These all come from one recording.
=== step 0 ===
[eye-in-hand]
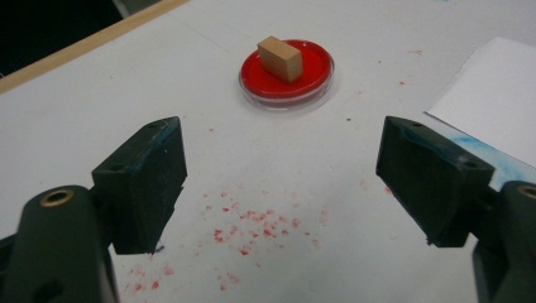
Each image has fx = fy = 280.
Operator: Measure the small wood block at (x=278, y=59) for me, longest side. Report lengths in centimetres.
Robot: 4.2 centimeters
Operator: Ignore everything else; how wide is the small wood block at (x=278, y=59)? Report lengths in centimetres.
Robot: 2.6 centimeters
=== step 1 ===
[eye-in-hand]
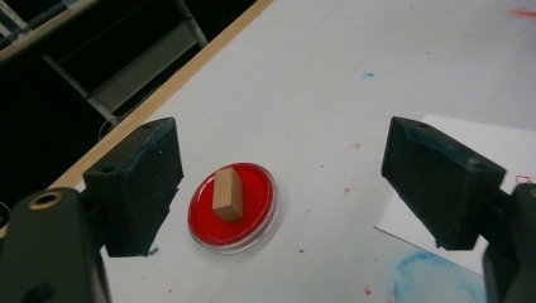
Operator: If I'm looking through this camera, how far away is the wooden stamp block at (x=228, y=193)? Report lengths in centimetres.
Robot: 20.0 centimeters
